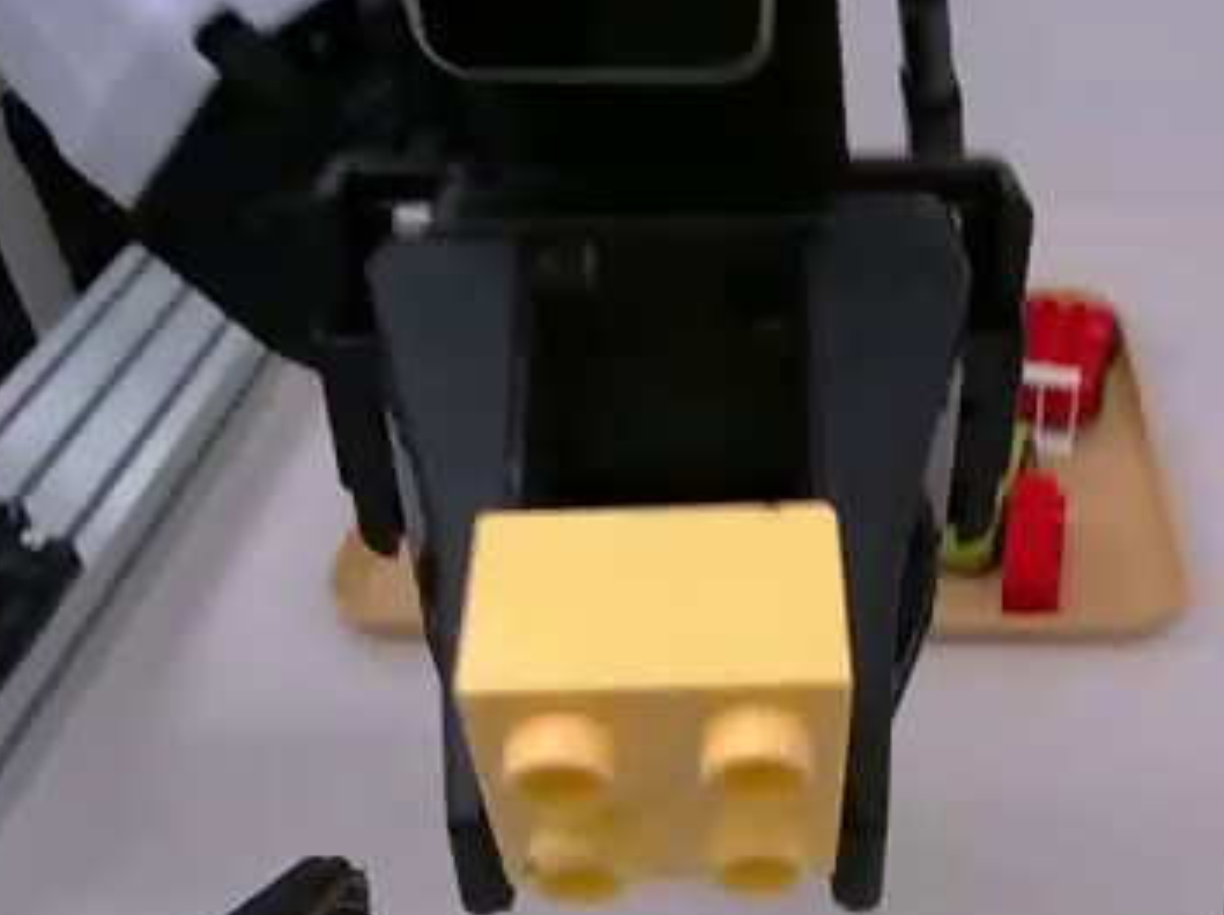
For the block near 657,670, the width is 3.1 cm.
